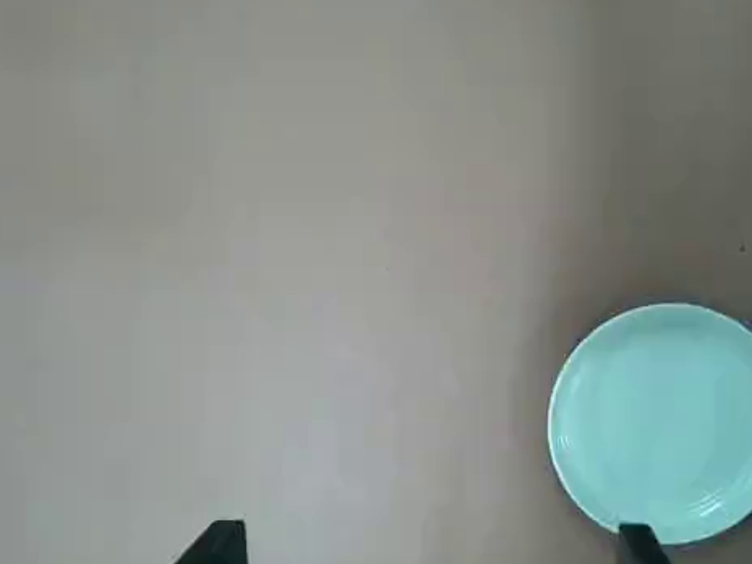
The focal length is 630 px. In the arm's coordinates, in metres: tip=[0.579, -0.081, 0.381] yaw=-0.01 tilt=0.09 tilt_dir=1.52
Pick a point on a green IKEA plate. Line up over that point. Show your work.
Green IKEA plate: pixel (670, 404)
Where the gripper would land: (466, 372)
Error right in the picture ≈ 0.172 m
Error up in the picture ≈ -0.027 m
Picture right, in the arm's axes = (cos(yaw), sin(yaw)) = (cos(-0.01), sin(-0.01)) = (1.000, -0.010)
Picture up, in the arm's axes = (-sin(yaw), cos(yaw)) = (0.010, 1.000)
Move = error right * picture right + error up * picture up = 0.172 * (1.000, -0.010) + (-0.027) * (0.010, 1.000) = (0.172, -0.029) m
New position = tip + move = (0.579, -0.081) + (0.172, -0.029) = (0.751, -0.110) m
Distance to move = sqrt(0.172^2 + (-0.029)^2) = 0.174 m
Lined up before moving (within 0.02 m)? 0.174 >= 0.02, so no
